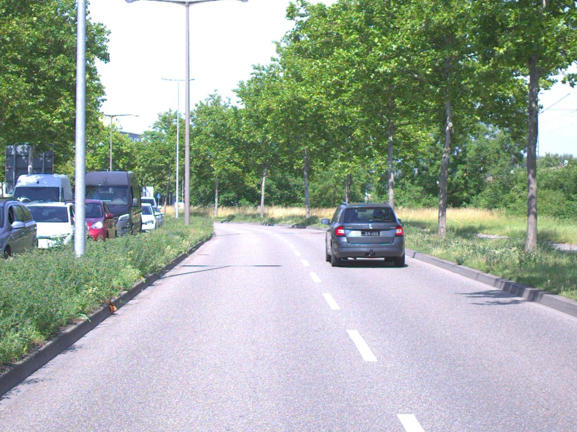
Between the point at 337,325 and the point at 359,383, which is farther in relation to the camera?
the point at 337,325

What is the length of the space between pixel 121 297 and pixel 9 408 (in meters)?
8.52

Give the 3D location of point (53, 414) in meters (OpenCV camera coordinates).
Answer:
(-1.71, 1.44, 9.54)

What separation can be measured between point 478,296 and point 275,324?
19.0 feet

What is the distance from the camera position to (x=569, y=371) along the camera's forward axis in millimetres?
12069

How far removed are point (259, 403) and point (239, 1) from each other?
47.3 m

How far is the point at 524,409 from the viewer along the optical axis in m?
9.89

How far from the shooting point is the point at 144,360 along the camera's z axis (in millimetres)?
12849

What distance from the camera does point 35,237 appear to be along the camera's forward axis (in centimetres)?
2506

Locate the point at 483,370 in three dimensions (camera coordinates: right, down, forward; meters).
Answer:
(1.79, 1.41, 12.06)

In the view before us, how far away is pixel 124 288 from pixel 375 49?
25.2 metres

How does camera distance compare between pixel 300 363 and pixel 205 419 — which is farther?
pixel 300 363

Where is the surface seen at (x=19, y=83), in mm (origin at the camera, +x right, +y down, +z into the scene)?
(-11297, -5530, 54954)

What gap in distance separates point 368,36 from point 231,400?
34437 millimetres

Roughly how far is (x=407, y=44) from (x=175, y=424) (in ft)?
115

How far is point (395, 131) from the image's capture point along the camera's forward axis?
63497 mm

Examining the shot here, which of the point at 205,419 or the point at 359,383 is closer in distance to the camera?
the point at 205,419

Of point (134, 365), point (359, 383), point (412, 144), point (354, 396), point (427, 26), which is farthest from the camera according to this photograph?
point (412, 144)

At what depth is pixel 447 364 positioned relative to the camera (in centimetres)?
1254

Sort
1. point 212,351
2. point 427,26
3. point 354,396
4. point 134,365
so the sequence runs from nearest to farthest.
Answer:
point 354,396
point 134,365
point 212,351
point 427,26

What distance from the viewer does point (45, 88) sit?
55904 millimetres

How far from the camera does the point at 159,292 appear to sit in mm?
22302

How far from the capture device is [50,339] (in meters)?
12.6
